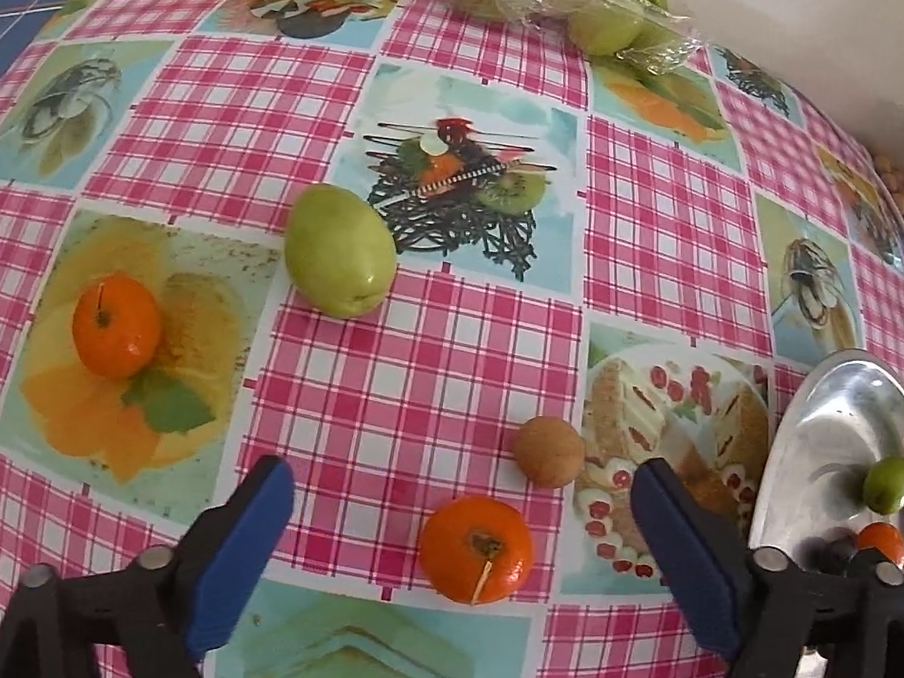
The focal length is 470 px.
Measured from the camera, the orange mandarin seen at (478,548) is thirteen centimetres away.
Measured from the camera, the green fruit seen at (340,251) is fifteen centimetres away.
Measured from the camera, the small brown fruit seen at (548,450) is fifteen centimetres away.
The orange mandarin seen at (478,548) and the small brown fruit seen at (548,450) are four centimetres apart.
